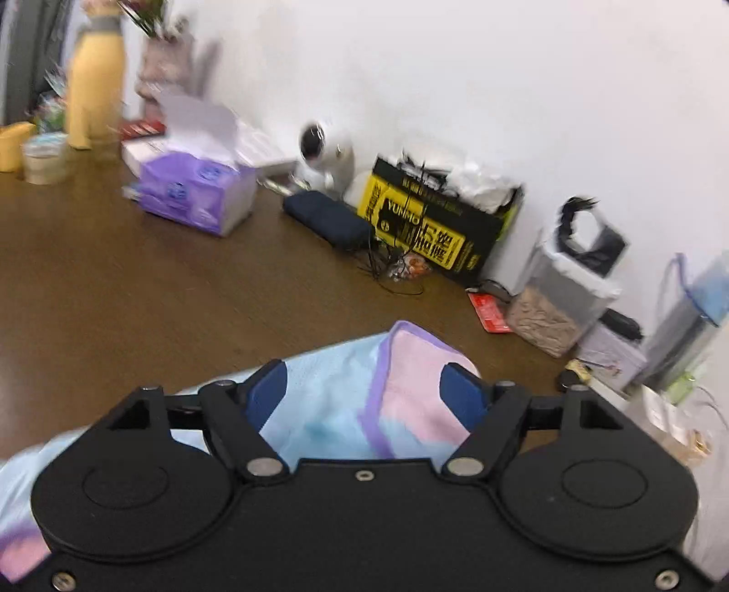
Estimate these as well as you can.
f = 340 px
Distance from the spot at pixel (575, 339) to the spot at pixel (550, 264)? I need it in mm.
111

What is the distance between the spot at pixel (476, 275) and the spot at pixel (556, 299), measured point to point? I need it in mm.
114

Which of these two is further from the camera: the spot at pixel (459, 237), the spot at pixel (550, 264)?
spot at pixel (459, 237)

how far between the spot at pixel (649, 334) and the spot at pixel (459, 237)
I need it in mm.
333

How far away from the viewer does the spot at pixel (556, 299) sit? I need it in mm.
358

